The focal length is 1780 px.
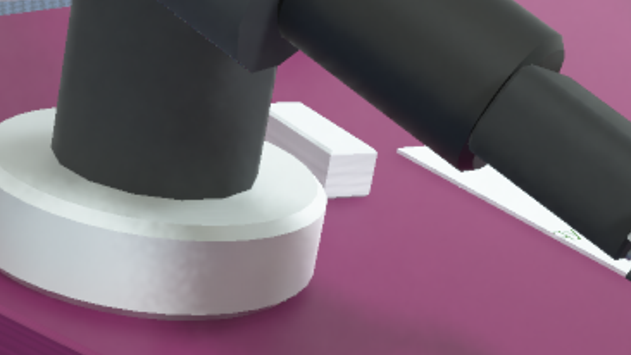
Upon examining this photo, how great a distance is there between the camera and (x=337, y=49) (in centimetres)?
47.9

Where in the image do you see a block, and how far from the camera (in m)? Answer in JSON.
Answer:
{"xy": [323, 149], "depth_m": 0.742}

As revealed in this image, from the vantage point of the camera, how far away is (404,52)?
467 millimetres

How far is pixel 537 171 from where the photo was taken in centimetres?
44.4

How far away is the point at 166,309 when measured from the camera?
600mm

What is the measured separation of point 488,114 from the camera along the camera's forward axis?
0.448 m

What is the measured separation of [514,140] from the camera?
445 mm
